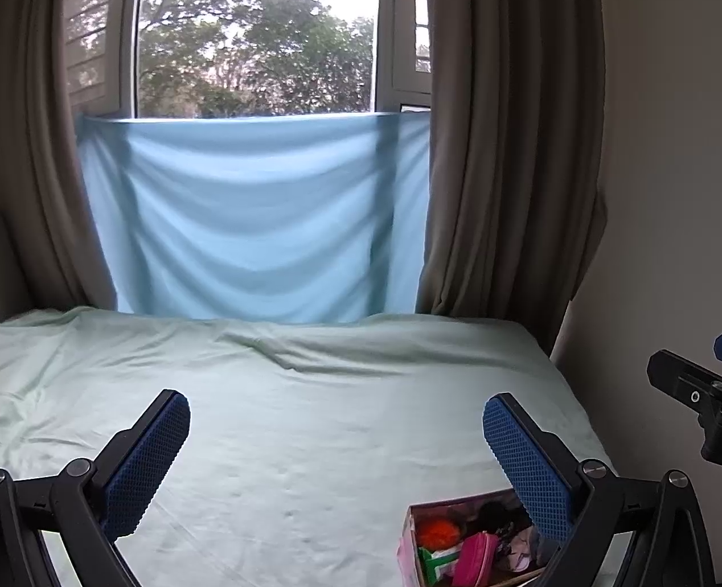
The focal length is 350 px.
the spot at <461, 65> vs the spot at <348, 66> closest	spot at <461, 65>
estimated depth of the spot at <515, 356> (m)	0.952
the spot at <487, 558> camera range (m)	0.398
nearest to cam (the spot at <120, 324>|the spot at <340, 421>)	spot at <340, 421>
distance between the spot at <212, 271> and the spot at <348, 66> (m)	0.835
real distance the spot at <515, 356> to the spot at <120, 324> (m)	1.292
